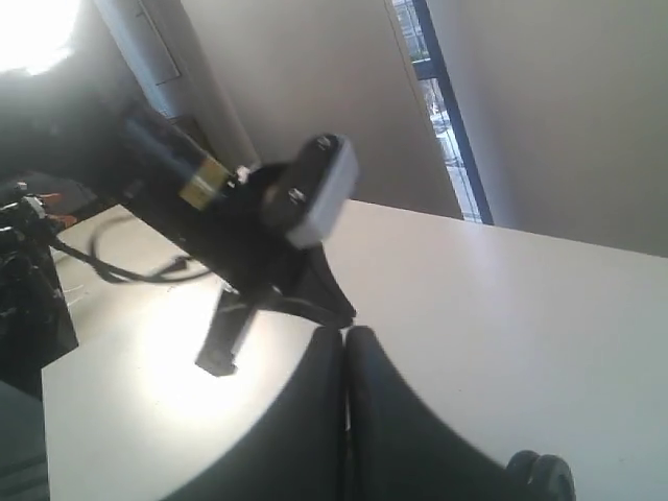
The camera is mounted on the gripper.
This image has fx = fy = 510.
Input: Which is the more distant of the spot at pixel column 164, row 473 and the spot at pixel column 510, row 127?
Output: The spot at pixel column 510, row 127.
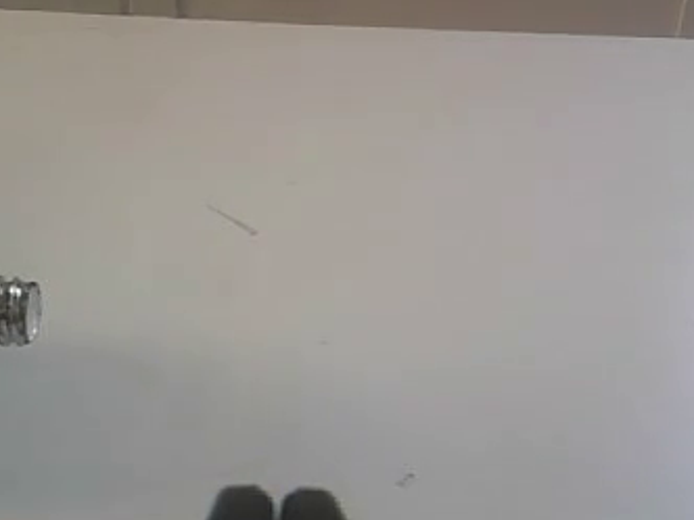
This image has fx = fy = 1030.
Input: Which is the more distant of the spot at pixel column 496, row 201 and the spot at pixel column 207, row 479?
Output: The spot at pixel column 496, row 201.
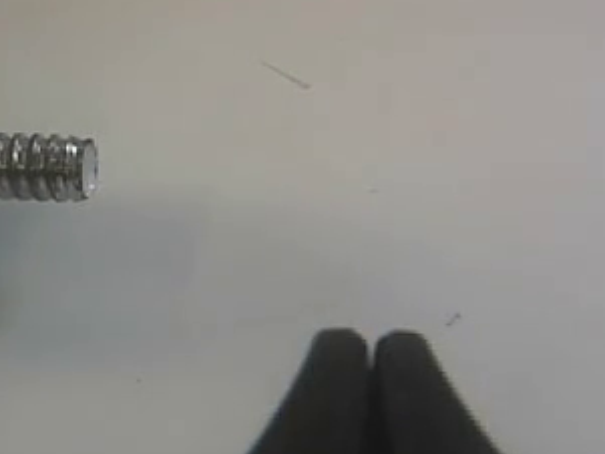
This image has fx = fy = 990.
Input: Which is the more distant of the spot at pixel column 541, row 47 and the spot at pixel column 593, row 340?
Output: The spot at pixel column 541, row 47.
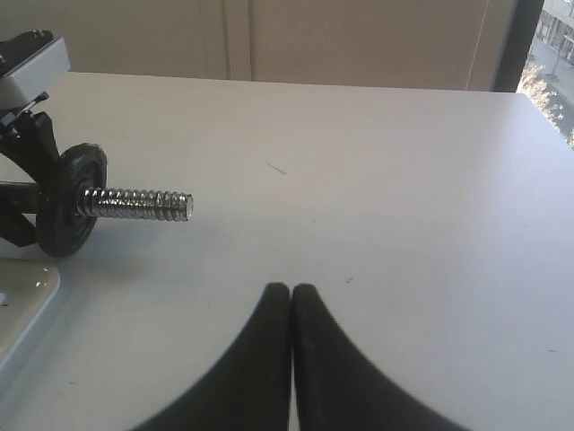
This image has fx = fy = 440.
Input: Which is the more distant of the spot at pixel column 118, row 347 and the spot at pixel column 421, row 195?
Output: The spot at pixel column 421, row 195.
